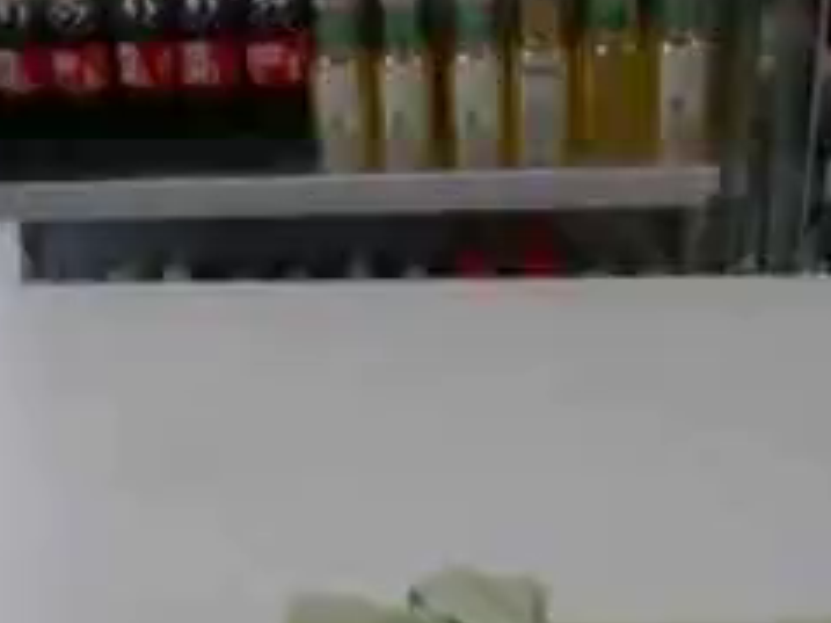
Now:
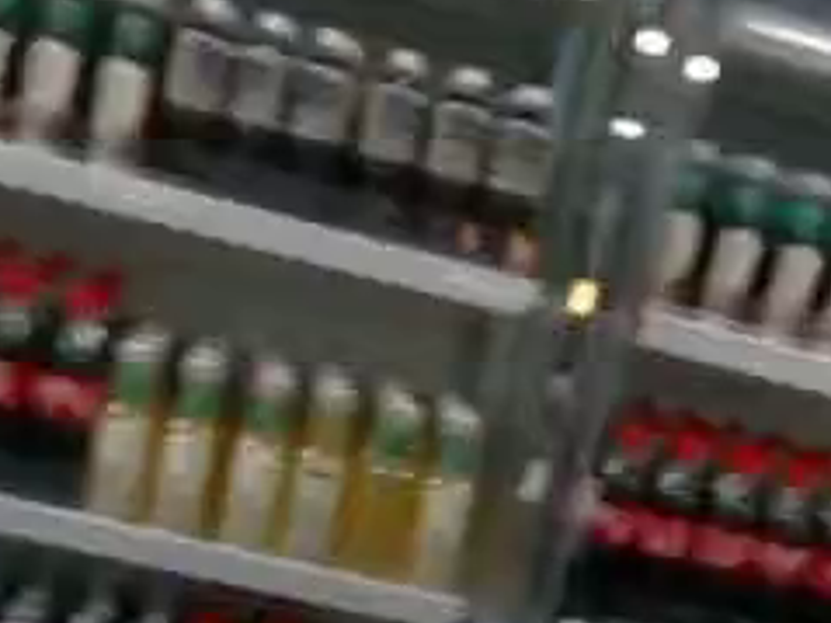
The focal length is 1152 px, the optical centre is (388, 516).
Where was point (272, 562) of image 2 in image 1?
[516, 176]
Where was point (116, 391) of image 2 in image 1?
[321, 41]
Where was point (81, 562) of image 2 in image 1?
[337, 226]
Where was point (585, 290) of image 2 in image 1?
out of view
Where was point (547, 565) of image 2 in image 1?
[807, 113]
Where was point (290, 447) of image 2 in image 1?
[506, 50]
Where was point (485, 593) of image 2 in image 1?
[742, 154]
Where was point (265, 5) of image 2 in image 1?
out of view
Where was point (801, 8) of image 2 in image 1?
out of view
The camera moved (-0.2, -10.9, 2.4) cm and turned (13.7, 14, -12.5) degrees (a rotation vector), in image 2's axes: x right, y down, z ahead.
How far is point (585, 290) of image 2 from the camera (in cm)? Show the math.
Same point in image 1: out of view, so can't triangulate
Depth ≈ 117.1 cm
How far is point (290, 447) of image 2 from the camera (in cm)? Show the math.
Same point in image 1: (506, 50)
Lens distortion: small
Corrected for the turn = (506, 50) rotated by (-13.7, -14, 12.5) degrees = (289, 352)
Disparity in y = 352 − 447 = -95 px
Pixels from centre = 352 − 516 = -164 px
Depth = (focal length × move down − pixels from centre × move ahead) / disparity = (1152 × (-10.9) − (-164) × 2.4) / (-95) = (-12556.8 − (-393.6)) / (-95) = -12163.2 / (-95) = 128.0 cm
